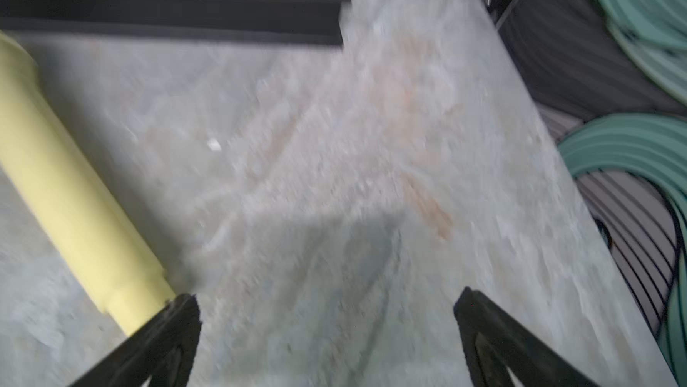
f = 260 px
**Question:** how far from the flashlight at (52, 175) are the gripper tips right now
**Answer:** 17.7 cm

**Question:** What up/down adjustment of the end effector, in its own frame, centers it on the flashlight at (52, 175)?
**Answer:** 3.1 cm up

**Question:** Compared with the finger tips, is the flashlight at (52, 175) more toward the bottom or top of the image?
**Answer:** top

